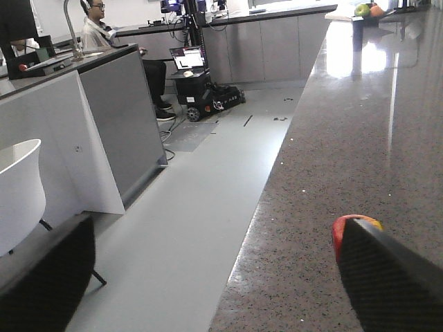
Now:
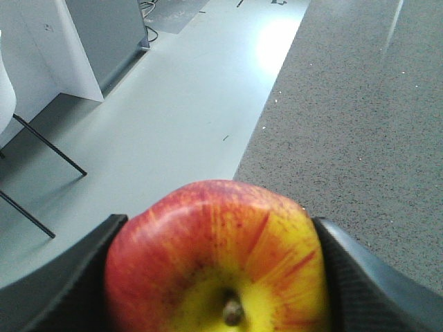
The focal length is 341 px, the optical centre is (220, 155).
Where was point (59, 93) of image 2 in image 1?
[83, 211]
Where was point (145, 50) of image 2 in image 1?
[163, 167]
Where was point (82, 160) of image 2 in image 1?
[102, 270]
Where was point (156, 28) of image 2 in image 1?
[173, 149]
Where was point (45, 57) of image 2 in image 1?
[73, 178]
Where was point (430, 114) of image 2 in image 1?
[434, 137]
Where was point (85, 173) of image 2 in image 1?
[105, 283]
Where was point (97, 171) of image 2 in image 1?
[117, 279]
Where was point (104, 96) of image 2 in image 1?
[126, 208]
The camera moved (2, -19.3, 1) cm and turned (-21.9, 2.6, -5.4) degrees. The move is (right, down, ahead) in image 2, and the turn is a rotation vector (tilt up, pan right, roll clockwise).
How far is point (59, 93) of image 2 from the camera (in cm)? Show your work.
Match in image 1: (83, 211)
Lens distortion: small
With the camera's turn undone = (83, 211) rotated by (21.9, -2.6, 5.4) degrees = (63, 64)
Disparity in y = 64 − 93 = -29 px
Pixels from centre = 64 − 155 = -91 px
Depth = (focal length × move down − pixels from centre × move ahead) / disparity = (341 × (-19.3) − (-91) × 1) / (-29) = (-6581.3 − (-91)) / (-29) = -6490.3 / (-29) = 223.8 cm
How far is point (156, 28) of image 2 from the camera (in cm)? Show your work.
Match in image 1: (173, 149)
Lens distortion: small
With the camera's turn undone = (173, 149) rotated by (21.9, -2.6, 5.4) degrees = (160, 5)
Disparity in y = 5 − 28 = -23 px
Pixels from centre = 5 − 155 = -150 px
Depth = (focal length × move down − pixels from centre × move ahead) / disparity = (341 × (-19.3) − (-150) × 1) / (-23) = (-6581.3 − (-150)) / (-23) = -6431.3 / (-23) = 279.6 cm
